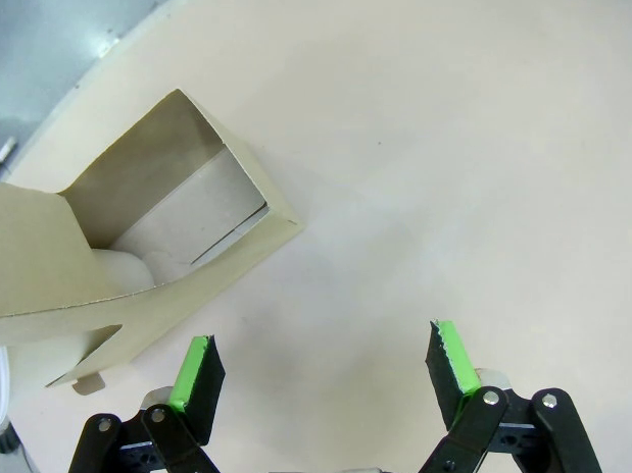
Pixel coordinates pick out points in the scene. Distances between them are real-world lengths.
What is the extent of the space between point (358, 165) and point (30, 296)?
0.206 meters

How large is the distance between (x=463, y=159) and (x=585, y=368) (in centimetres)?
18.1

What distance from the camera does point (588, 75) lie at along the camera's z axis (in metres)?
0.229

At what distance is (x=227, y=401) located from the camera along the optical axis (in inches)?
9.47

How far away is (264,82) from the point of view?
10.34 inches

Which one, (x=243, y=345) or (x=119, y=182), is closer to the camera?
(x=119, y=182)

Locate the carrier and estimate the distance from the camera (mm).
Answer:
(144, 246), 261 mm

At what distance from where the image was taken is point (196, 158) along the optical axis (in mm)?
244

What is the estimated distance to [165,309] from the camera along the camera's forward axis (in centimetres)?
19.2

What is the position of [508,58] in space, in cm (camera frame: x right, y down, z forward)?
(15.1, -14.0, 24.0)

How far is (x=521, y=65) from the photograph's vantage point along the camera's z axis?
0.238 metres

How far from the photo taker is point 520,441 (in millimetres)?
83

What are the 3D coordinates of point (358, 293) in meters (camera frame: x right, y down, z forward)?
(0.028, 0.037, 0.237)

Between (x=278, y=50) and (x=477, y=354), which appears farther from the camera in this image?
(x=278, y=50)

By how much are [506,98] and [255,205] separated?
7.92 inches

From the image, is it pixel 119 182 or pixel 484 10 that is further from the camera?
pixel 484 10

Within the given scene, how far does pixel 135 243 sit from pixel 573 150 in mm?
342

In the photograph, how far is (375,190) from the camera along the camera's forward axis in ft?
0.797
